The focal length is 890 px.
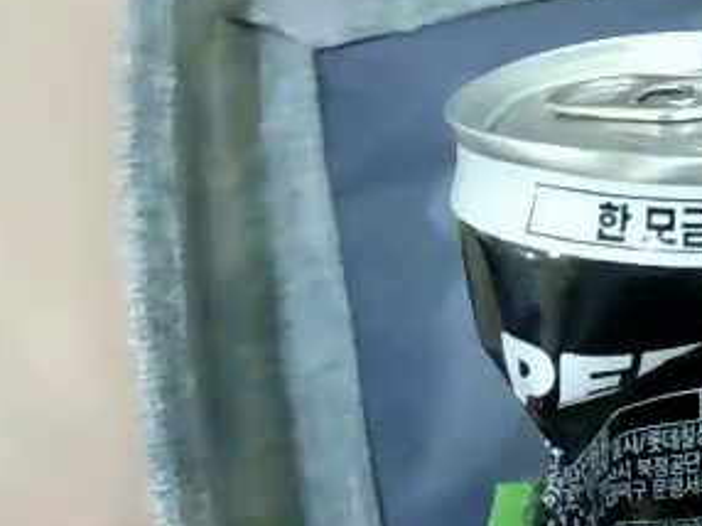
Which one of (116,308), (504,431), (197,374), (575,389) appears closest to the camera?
(575,389)

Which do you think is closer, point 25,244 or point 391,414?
point 391,414

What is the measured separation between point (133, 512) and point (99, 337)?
0.065 metres

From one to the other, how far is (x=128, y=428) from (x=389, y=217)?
124 mm

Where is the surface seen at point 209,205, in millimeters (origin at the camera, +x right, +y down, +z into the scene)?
(-44, -18, 274)

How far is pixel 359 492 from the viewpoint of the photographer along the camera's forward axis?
0.899 ft

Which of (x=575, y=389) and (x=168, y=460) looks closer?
(x=575, y=389)

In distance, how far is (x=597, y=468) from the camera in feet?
0.308

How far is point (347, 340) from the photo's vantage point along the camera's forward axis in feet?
0.933

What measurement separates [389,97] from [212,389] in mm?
114

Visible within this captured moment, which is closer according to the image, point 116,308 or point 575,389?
point 575,389

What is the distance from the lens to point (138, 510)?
1.024 ft

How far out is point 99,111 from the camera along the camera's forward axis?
34.4cm

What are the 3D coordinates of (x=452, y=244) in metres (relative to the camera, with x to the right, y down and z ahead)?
(0.032, -0.006, 0.279)

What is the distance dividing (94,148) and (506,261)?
0.282 metres

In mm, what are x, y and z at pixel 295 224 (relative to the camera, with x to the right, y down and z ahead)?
(-18, -13, 294)

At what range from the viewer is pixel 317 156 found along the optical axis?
11.66 inches

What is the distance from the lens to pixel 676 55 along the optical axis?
0.329 feet

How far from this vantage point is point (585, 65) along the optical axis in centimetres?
10.3

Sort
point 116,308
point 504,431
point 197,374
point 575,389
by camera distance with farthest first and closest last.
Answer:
point 116,308 > point 504,431 > point 197,374 > point 575,389

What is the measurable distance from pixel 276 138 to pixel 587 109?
213 mm

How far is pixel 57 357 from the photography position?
1.092 ft
